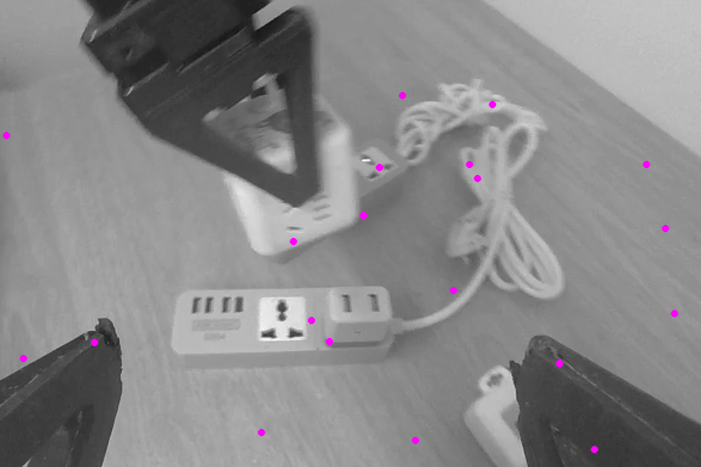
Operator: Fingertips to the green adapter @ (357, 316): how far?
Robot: About 20.9 cm.
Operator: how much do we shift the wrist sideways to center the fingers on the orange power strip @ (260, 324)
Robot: Left 4.2 cm.
